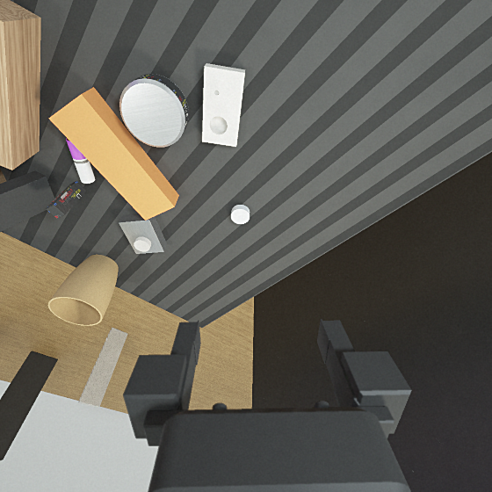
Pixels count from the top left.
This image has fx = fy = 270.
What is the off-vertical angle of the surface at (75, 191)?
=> 0°
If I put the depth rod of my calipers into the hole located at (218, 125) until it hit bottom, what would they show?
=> 1.2 cm
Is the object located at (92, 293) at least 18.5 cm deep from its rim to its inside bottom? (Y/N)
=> N
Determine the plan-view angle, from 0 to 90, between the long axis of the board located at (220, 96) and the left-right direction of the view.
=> 82°
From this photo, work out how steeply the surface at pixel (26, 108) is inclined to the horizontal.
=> 90°
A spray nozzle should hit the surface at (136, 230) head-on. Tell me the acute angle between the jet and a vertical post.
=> 0°
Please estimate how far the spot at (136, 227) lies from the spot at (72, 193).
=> 11.3 cm
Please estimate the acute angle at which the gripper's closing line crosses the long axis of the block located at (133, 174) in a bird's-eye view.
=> 62°
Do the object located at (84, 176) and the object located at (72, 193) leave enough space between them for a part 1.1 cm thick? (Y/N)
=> Y
